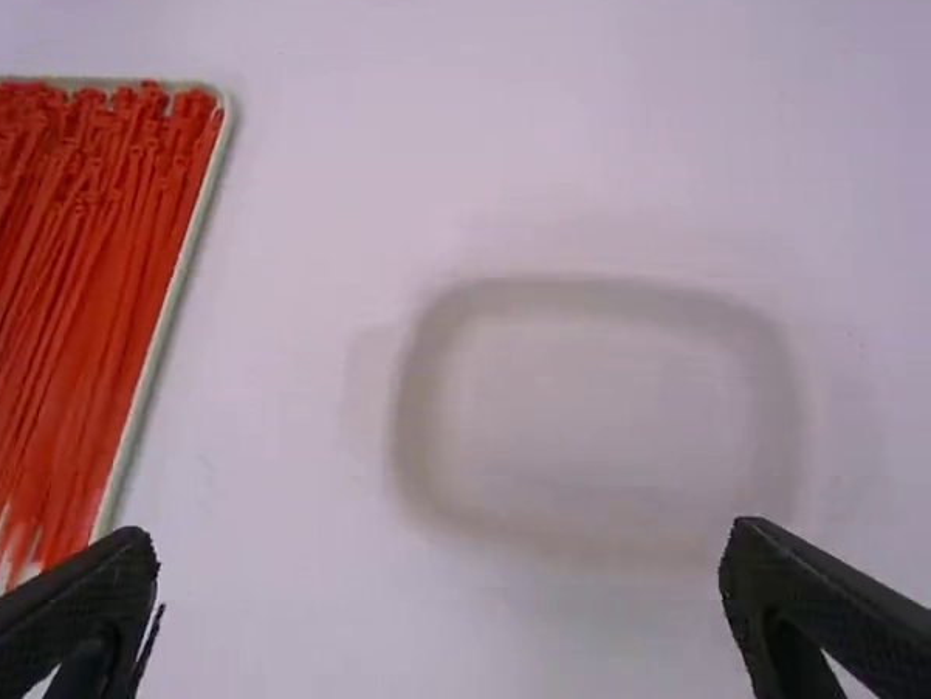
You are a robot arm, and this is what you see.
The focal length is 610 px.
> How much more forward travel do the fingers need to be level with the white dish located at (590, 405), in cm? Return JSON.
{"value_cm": 19.6}
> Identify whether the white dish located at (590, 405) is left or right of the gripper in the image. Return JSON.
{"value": "right"}
